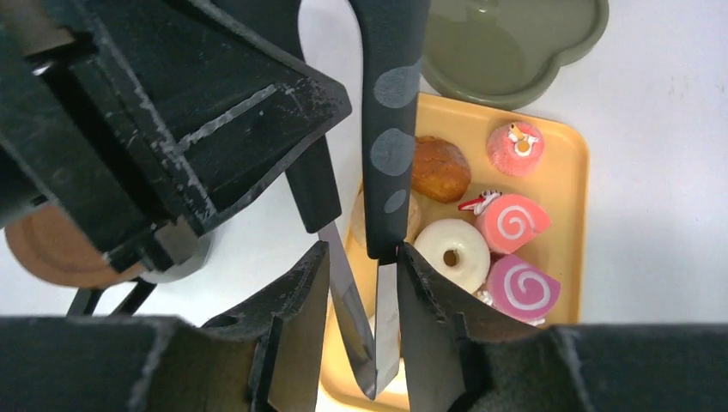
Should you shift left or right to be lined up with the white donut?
Right.
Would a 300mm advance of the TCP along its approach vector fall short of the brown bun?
No.
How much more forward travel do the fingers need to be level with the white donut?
94mm.
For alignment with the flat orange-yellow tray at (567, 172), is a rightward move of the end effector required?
Yes.
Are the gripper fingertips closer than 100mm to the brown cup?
No.
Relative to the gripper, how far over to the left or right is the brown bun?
71mm to the right.
